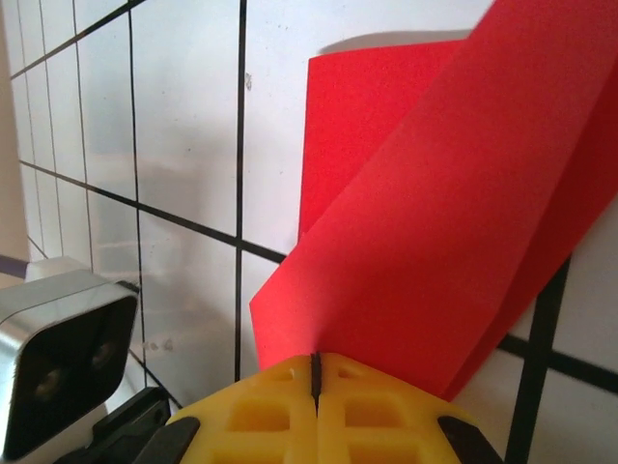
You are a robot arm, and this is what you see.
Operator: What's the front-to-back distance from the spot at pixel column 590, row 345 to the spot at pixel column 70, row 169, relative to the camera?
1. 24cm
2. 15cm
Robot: 1
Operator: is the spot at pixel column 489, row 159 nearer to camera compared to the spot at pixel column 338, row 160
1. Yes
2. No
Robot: 1
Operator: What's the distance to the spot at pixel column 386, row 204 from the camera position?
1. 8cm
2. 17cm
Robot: 1
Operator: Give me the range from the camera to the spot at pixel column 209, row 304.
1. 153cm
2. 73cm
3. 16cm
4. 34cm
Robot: 3
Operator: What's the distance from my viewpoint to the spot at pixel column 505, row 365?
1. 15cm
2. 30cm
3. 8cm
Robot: 3
